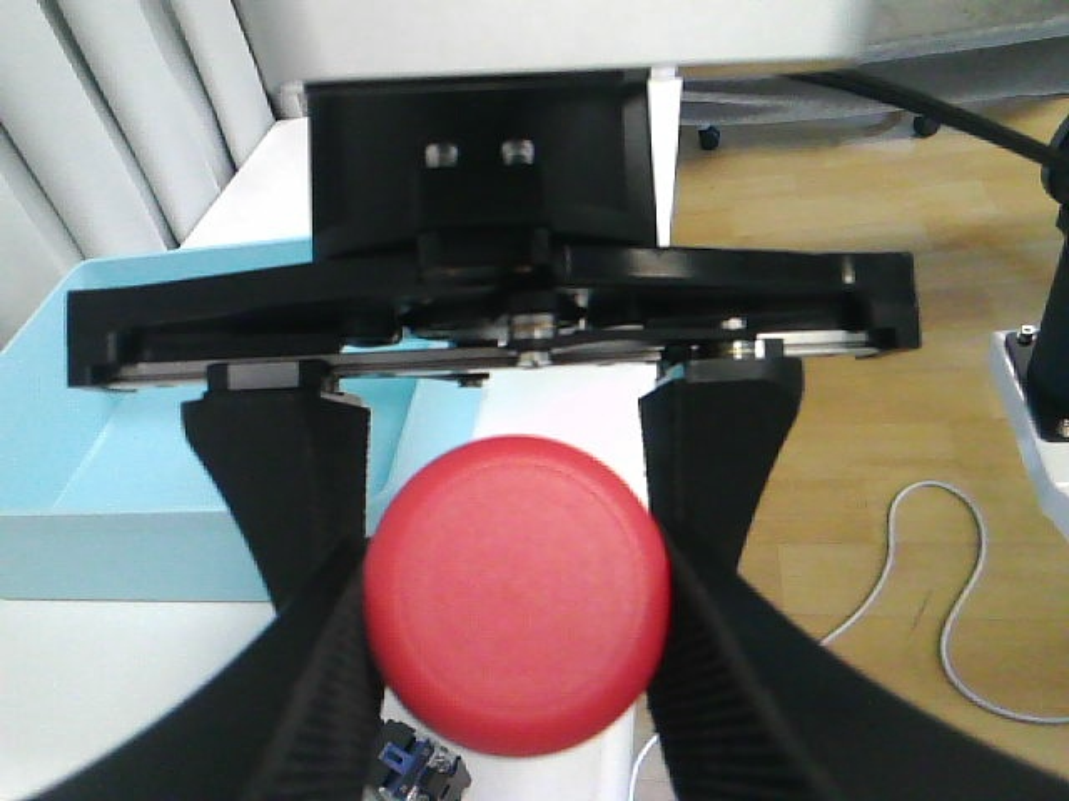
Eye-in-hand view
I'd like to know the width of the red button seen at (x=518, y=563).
The red button seen at (x=518, y=563): about 3.7 centimeters.
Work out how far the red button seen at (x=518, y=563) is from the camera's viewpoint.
Somewhere near 10.1 centimeters.
